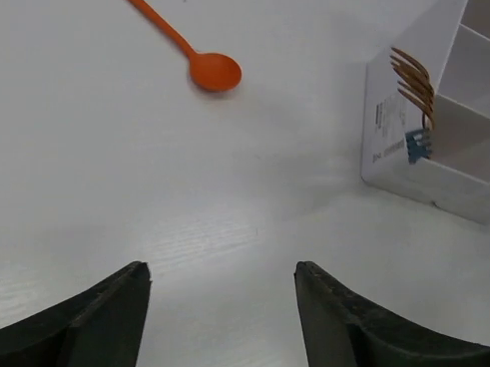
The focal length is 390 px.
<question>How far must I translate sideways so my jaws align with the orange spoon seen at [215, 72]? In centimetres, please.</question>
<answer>1.1cm left</answer>
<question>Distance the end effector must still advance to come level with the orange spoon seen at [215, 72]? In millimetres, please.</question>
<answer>227mm</answer>
